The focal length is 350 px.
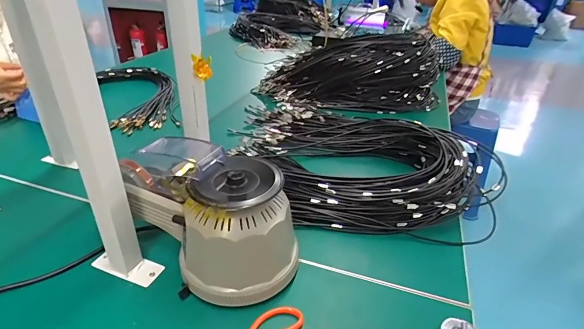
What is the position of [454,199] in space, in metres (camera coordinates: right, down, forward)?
(0.274, 0.058, 0.586)

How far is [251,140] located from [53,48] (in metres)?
0.534

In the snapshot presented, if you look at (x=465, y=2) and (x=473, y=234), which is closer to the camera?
(x=473, y=234)

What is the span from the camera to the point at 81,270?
48.7 centimetres

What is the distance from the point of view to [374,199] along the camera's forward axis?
1.865 feet

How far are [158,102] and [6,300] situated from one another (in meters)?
0.662

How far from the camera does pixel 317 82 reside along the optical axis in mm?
1052

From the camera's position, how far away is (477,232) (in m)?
0.575

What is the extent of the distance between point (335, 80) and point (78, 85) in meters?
0.792

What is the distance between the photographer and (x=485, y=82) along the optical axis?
1612 millimetres

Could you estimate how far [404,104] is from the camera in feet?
3.527

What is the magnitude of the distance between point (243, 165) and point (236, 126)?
47.5 cm

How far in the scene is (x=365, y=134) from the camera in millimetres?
816

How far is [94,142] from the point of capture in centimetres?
37.9

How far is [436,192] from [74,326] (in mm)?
543

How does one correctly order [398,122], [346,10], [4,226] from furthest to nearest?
[346,10], [398,122], [4,226]

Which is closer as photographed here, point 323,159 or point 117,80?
point 323,159

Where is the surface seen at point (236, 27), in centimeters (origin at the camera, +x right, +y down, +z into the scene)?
(-30.8, -75.7, 191.4)

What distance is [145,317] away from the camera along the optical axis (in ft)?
1.404

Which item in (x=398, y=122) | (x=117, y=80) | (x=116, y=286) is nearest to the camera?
(x=116, y=286)

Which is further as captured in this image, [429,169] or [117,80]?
[117,80]

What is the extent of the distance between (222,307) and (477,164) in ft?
1.695

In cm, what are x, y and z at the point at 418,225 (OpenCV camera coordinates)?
(21.1, 10.1, 57.6)
